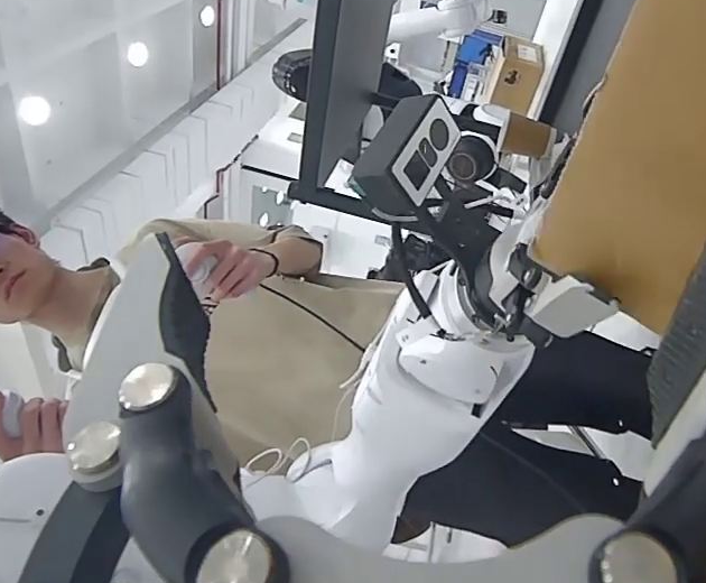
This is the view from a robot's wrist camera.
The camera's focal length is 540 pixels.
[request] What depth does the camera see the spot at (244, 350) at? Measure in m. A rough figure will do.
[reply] That's 0.87 m.
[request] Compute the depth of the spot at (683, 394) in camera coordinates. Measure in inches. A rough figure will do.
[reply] It's roughly 3 in from the lens.
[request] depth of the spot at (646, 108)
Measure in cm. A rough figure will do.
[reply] Approximately 15 cm.
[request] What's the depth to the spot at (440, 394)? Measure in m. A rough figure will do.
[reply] I'd estimate 0.43 m.
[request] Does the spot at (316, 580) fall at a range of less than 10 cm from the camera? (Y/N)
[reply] Y
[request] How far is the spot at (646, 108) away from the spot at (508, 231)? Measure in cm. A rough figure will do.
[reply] About 14 cm apart.
